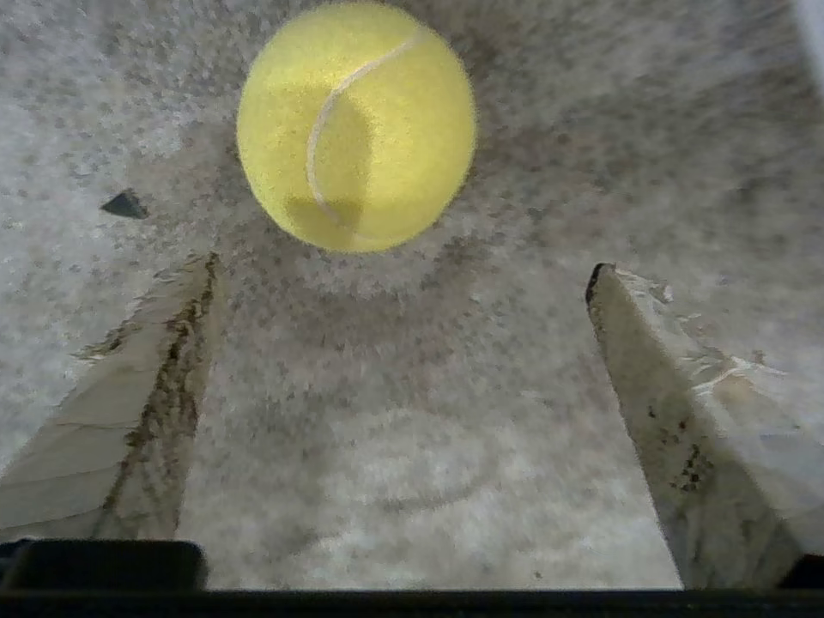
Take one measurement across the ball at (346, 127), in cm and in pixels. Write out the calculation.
True size ~ 6.4 cm
Edge pixels: (236, 135), (475, 119)
Size in the image = sqrt((475 - 236)**2 + (135 - 119)**2) = 240 px
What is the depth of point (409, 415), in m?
0.249
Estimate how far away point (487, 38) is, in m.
0.170
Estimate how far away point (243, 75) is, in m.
0.181
